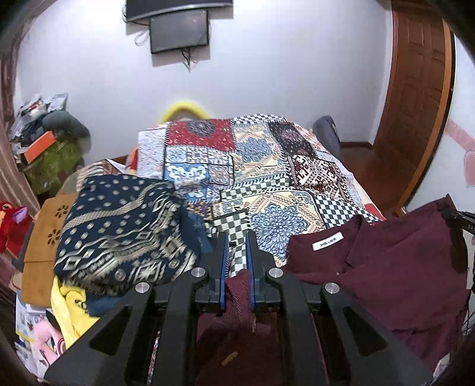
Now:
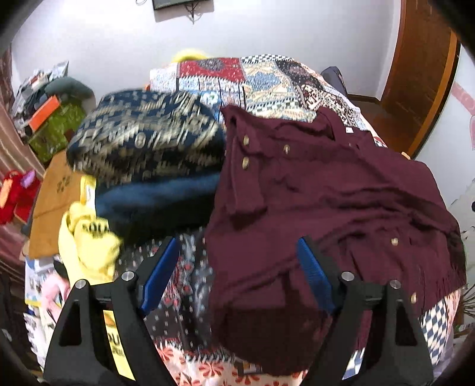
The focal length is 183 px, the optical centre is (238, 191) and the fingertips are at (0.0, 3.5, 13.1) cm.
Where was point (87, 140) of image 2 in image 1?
[71, 265]
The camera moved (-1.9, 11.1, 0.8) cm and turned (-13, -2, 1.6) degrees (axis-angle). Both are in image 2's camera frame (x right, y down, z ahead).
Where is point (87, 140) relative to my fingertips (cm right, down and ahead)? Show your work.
Same point in image 1: (71, 265)
Lens distortion: too large to triangulate
Depth by eye ≈ 13.8 cm
Right of the camera ≈ -15.8 cm
Down from the camera ≈ -5.3 cm
Offset = (right, down, depth) - fingertips = (-15.8, -5.3, 13.8) - (0.0, 3.5, 13.1) = (-15.8, -8.8, 0.7) cm
Would the fingertips close on that exact spot? no
